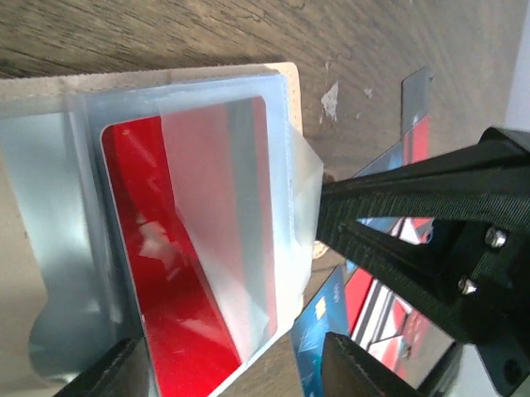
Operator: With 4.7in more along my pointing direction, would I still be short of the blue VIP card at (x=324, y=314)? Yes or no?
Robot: no
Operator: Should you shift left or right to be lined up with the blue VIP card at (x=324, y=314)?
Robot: right
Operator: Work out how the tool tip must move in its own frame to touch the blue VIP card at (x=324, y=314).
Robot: 1.9in right, 2.1in down and 3.2in forward
